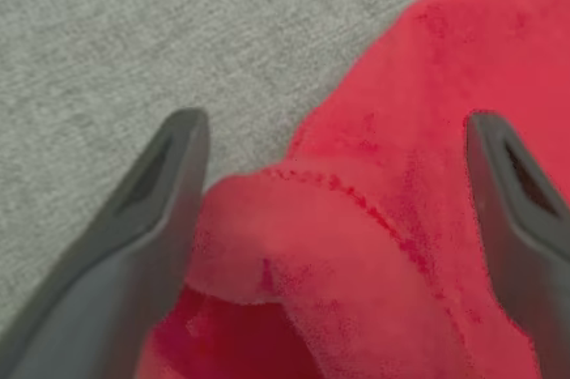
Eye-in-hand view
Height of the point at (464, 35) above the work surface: 0 centimetres
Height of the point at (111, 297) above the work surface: 4 centimetres
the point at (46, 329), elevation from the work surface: 4 centimetres
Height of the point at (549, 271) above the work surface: 4 centimetres
